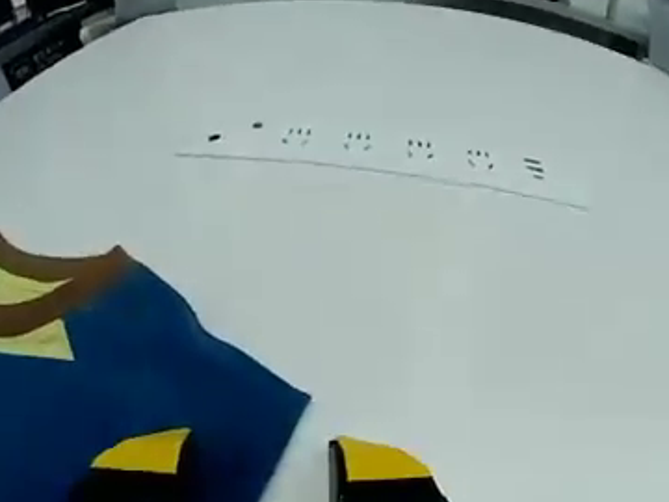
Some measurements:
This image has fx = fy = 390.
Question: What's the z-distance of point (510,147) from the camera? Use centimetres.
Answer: Approx. 26.3 centimetres

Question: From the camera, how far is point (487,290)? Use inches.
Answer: Approx. 6.8 inches

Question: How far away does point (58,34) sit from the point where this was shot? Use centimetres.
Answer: Approx. 146.5 centimetres

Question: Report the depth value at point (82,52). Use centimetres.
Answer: Approx. 55.3 centimetres

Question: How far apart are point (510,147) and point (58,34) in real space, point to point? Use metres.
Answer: Approx. 2.240 metres

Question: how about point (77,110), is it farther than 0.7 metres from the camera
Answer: No

